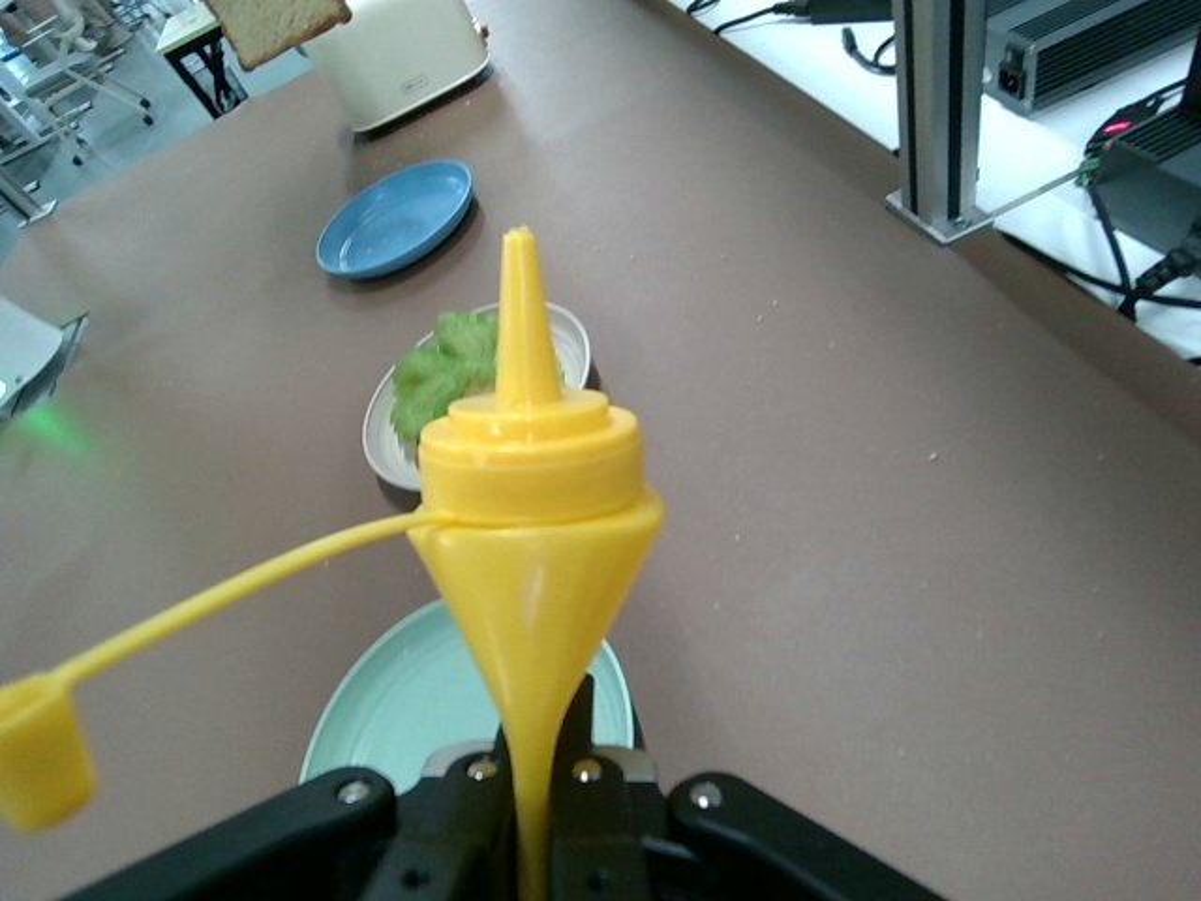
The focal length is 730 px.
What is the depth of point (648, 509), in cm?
12.1
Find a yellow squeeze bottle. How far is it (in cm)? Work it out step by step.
Location: (532, 464)
Edges: (442, 591), (659, 524)
Span in the image = √((659 - 442)² + (591 - 524)²) = 227 px
Real span ≈ 3.7 cm
Depth = focal length · real span / span in the image = 730 · 3.7 / 227 = 11.9 cm
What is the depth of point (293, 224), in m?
0.969
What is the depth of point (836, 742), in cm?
35.0
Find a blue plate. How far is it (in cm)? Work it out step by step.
Location: (410, 211)
Edges: (317, 260), (471, 183)
Span in the image = √((471 - 317)² + (260 - 183)²) = 172 px
Real span ≈ 19.5 cm
Depth = focal length · real span / span in the image = 730 · 19.5 / 172 = 82.8 cm
